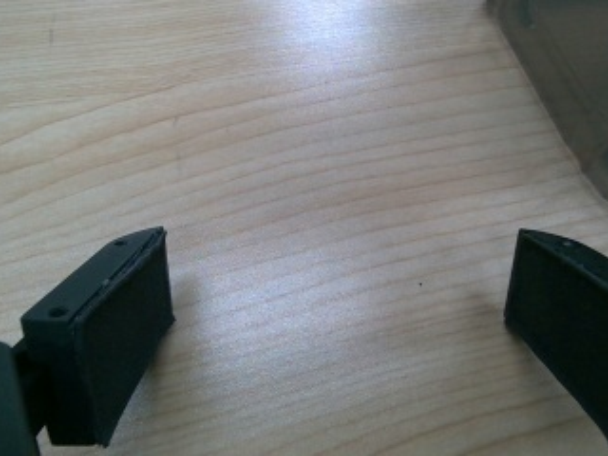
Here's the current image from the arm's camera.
<question>What distance separates the surface at (x=413, y=295) from the camera?</question>
<answer>The camera is 103 millimeters from the surface at (x=413, y=295).</answer>
<question>Seen from the camera, which is farther off, the surface at (x=599, y=31) or the surface at (x=491, y=390)?</question>
<answer>It's the surface at (x=599, y=31).</answer>
<question>what depth is the surface at (x=515, y=143) at</question>
<answer>It's roughly 126 millimeters from the lens.</answer>
<question>Is the surface at (x=40, y=149) located more distant from the camera compared to the surface at (x=274, y=436)? Reply YES or NO.</question>
<answer>YES</answer>
<question>What's the distance to the surface at (x=304, y=189) from the camera position?</question>
<answer>117 millimeters or so.</answer>
<question>How far off is the surface at (x=413, y=295) from the surface at (x=40, y=149)?</question>
<answer>Somewhere around 116 millimeters.</answer>
<question>How much is the distance from the surface at (x=304, y=189) to the surface at (x=599, y=31)?</question>
<answer>They're about 126 millimeters apart.</answer>
